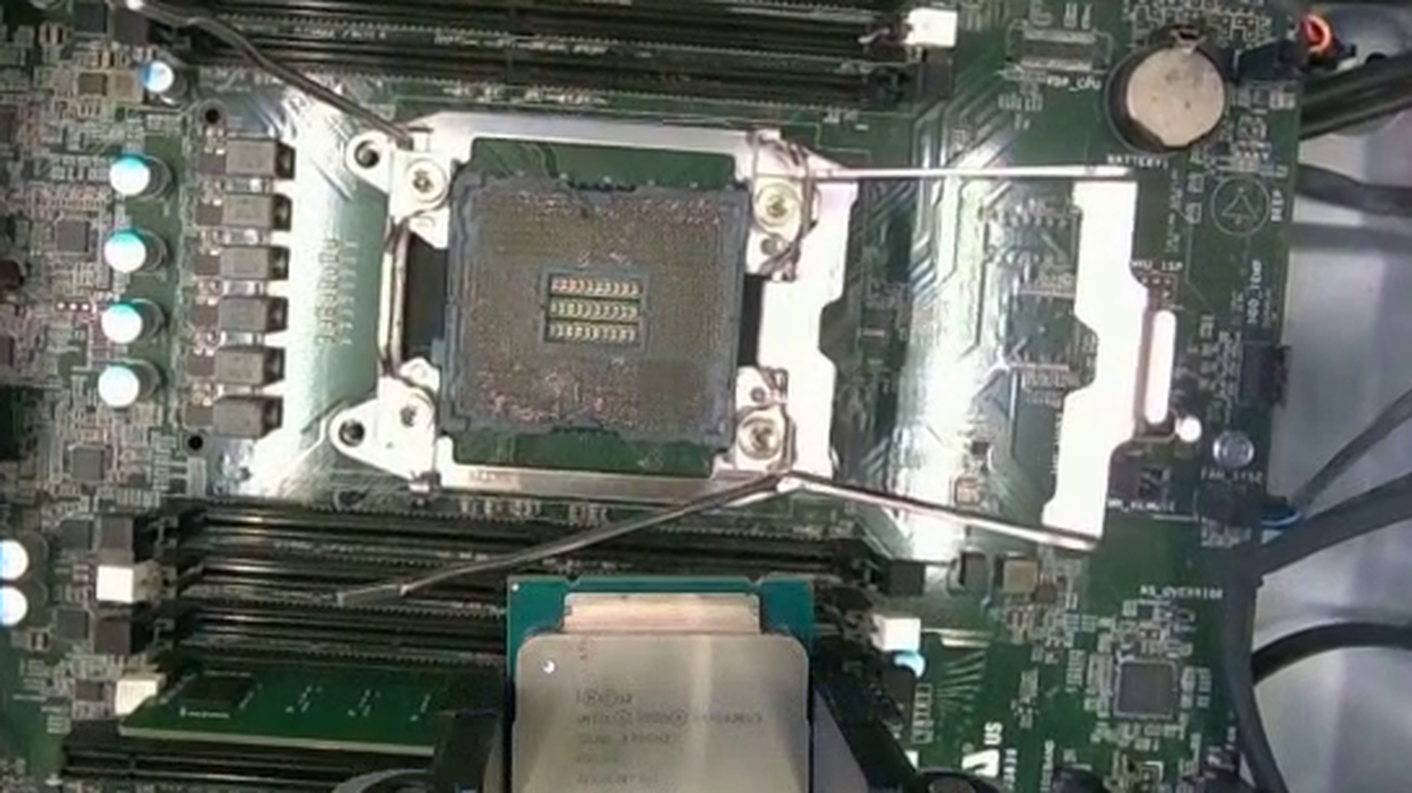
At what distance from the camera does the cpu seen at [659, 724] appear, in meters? 0.144 meters
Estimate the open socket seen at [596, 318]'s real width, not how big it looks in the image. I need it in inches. 3.4 inches
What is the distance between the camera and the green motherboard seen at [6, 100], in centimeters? 20.7 centimeters
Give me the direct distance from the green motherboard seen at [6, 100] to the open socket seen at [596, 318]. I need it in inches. 5.0 inches
